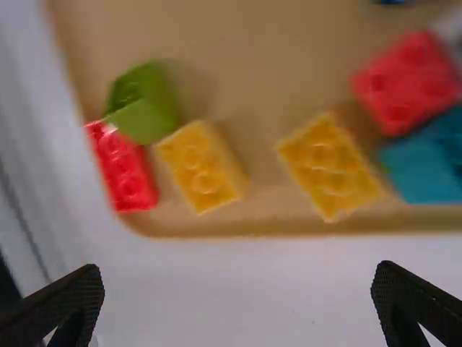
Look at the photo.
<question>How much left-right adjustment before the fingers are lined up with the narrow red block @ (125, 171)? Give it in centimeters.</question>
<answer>left 7.8 centimeters</answer>
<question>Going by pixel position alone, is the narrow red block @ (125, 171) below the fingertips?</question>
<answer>no</answer>
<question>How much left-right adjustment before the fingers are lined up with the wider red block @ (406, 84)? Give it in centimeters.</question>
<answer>right 7.1 centimeters</answer>
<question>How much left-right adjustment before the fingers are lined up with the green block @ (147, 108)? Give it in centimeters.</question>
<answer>left 4.9 centimeters</answer>
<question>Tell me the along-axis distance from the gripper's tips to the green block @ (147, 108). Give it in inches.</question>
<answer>3.2 inches</answer>
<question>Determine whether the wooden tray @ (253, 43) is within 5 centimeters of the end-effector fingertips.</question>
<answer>no</answer>
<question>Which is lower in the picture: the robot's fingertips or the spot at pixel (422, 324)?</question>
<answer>the spot at pixel (422, 324)</answer>
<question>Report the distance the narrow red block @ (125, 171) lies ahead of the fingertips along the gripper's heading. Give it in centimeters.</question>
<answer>10.7 centimeters</answer>
